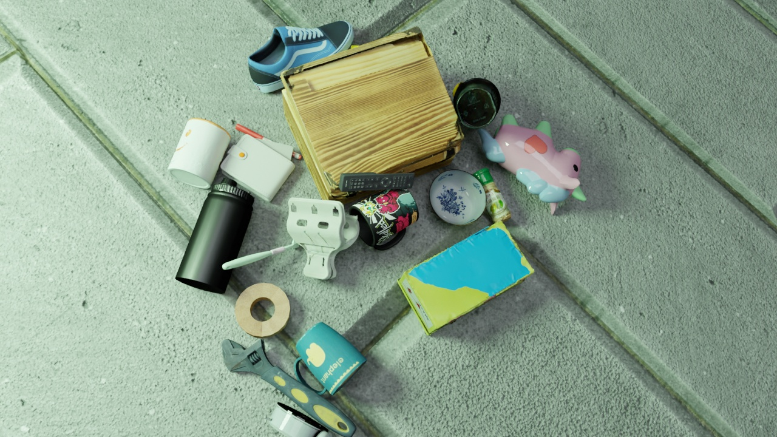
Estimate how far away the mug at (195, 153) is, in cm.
102.7
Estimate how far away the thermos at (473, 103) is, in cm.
106.9
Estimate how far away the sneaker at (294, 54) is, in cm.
111.0
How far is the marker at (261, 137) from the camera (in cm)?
108.9
